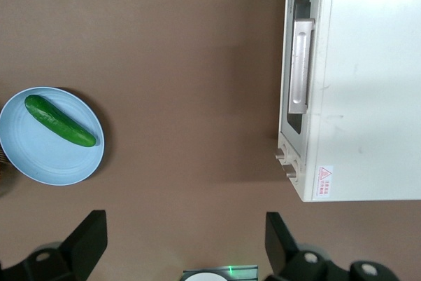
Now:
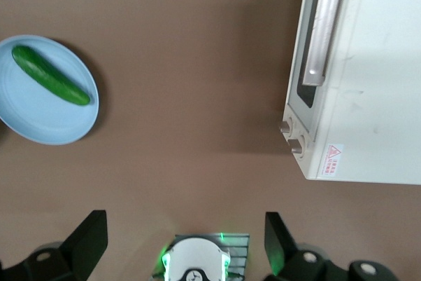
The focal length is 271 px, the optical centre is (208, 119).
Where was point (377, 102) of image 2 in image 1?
[358, 124]
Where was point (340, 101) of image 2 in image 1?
[323, 126]
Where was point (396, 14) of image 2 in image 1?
[360, 47]
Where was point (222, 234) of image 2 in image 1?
[230, 267]
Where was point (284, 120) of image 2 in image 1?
[279, 147]
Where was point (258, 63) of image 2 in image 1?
[250, 96]
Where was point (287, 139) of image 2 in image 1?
[282, 165]
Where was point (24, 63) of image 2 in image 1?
[35, 111]
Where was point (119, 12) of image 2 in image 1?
[121, 60]
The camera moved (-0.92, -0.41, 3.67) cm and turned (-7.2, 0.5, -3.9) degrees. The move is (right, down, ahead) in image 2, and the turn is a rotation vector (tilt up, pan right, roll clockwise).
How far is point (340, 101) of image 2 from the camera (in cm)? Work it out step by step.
Same point in image 1: (323, 126)
Lens distortion: small
Without the rotation = (323, 126) rotated by (7.2, -0.5, 3.9) degrees = (321, 100)
Disparity in x = 321 - 340 = -19 px
Pixels from centre = 321 - 208 = 113 px
Depth = (focal length * move right - pixels from centre * move ahead) / disparity = (271 * (-0.92) - 113 * 3.67) / (-19) = (-249.32 - 414.71) / (-19) = -664.03 / (-19) = 34.9 cm
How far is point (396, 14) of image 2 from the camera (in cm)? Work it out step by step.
Same point in image 1: (360, 47)
Lens distortion: small
Without the rotation = (360, 47) rotated by (7.2, -0.5, 3.9) degrees = (369, 21)
Disparity in x = 369 - 396 = -27 px
Pixels from centre = 369 - 208 = 161 px
Depth = (focal length * move right - pixels from centre * move ahead) / disparity = (271 * (-0.92) - 161 * 3.67) / (-27) = (-249.32 - 590.87) / (-27) = -840.19 / (-27) = 31.1 cm
